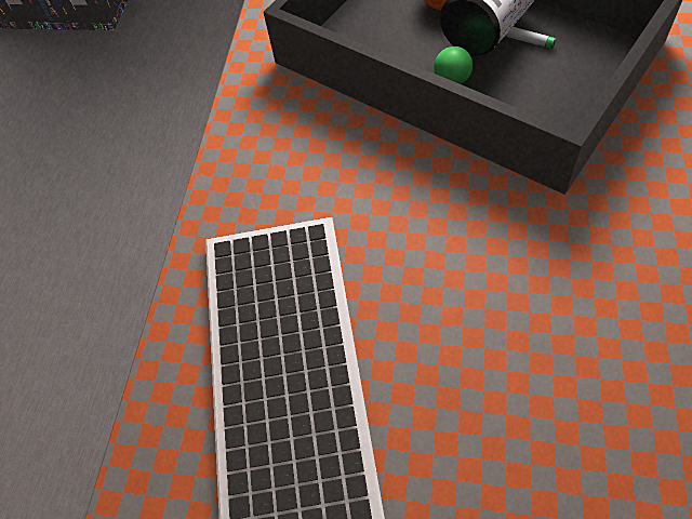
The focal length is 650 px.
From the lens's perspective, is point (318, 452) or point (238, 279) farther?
point (238, 279)

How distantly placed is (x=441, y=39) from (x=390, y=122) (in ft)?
0.462

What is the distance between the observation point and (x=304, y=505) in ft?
1.688

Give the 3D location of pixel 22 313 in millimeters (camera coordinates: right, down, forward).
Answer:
(-793, 131, 1595)

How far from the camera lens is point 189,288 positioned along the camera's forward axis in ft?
2.118

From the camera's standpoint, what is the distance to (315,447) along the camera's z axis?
540 mm

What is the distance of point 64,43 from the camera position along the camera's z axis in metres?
2.096

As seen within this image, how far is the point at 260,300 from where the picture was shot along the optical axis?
612 mm

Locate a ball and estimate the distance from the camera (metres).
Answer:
(453, 64), 0.712 metres

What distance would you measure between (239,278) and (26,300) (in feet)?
3.956

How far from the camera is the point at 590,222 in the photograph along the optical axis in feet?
2.109

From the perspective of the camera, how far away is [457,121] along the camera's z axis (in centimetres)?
67.4

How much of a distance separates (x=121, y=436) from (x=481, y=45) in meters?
0.547

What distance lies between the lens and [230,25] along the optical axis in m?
2.069

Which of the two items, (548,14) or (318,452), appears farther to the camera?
(548,14)

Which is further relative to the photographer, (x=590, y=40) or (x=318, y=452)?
(x=590, y=40)

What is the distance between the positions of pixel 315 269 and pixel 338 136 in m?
0.182

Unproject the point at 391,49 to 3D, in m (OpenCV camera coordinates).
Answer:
(0.055, -0.254, 0.786)

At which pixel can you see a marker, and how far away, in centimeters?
(531, 37), 76.1 centimeters
